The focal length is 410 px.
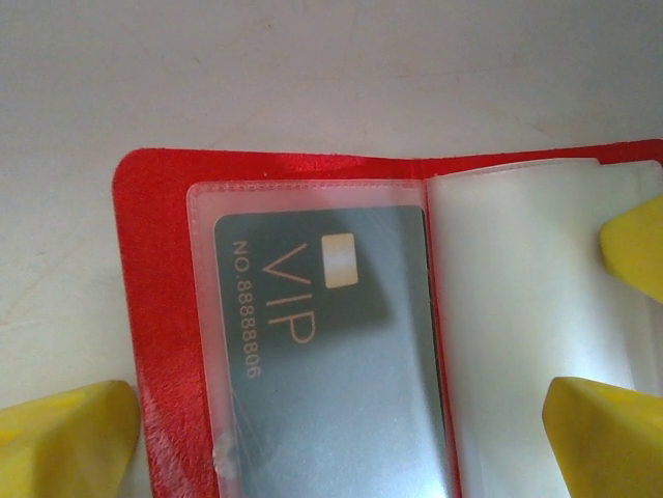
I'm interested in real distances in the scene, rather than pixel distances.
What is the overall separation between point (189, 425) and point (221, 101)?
2.95 inches

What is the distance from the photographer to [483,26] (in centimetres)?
11.8

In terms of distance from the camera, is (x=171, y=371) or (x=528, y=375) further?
(x=528, y=375)

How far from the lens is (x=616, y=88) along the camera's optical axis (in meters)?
0.13

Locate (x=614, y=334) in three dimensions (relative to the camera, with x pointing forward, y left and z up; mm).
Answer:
(119, -83, -25)

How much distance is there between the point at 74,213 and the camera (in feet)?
0.31

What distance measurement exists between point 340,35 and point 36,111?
7.6 centimetres

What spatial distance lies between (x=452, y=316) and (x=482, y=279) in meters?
0.01

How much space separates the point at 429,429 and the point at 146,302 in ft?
0.25

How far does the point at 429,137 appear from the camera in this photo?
11.3cm

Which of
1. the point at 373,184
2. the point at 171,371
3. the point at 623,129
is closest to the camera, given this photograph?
the point at 171,371

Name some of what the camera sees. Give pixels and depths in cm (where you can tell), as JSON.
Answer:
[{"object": "pale inner leaves", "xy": [508, 311], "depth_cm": 11.0}, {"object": "dark card marked VIP", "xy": [332, 342]}, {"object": "clear sleeve", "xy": [207, 311]}, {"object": "red card holder", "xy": [155, 311], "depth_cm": 8.1}]

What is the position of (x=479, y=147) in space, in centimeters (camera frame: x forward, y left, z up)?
(11.6, -4.2, 2.9)

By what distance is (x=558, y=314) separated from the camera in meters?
0.11

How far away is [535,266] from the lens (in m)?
0.11

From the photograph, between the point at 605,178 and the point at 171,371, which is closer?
the point at 171,371

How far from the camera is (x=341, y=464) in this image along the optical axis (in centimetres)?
9.3

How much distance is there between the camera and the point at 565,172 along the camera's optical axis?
11.6 centimetres
